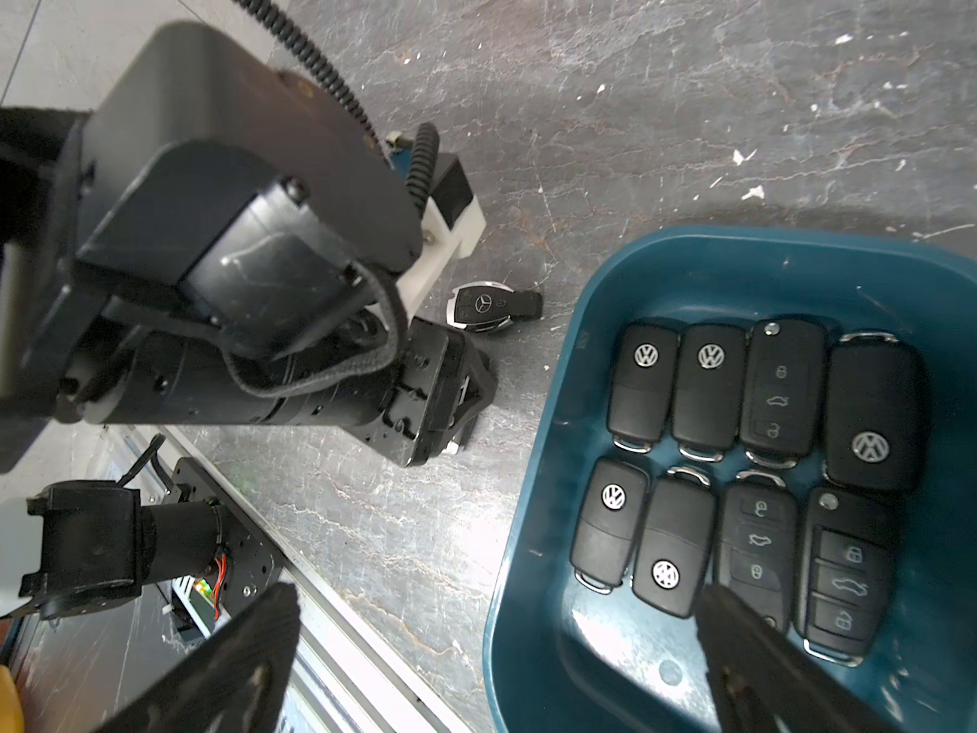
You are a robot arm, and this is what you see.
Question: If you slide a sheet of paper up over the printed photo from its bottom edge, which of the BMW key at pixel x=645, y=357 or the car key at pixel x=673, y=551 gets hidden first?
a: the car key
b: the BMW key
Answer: a

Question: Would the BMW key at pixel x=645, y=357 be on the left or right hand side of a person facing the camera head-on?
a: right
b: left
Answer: b

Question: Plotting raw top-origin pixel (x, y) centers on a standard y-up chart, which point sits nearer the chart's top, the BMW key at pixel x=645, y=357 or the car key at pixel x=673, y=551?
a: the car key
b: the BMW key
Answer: a

